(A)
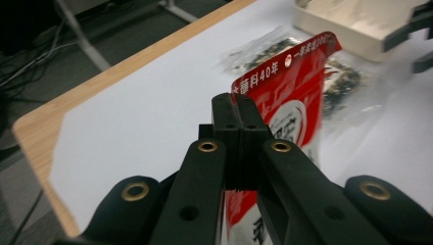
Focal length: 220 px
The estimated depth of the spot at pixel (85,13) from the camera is 184.5 centimetres.
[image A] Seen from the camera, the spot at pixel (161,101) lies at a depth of 39.9 centimetres.
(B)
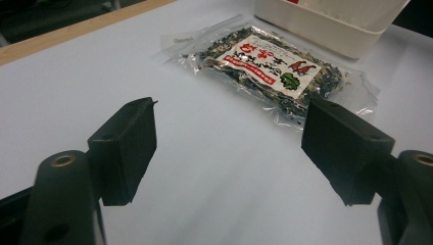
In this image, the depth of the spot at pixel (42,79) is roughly 26.4 centimetres.
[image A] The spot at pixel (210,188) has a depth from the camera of 5.9 centimetres.
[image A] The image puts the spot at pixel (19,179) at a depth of 107.3 centimetres.
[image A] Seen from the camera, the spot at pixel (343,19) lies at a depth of 50.9 centimetres.
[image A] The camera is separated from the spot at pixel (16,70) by 151.2 centimetres.
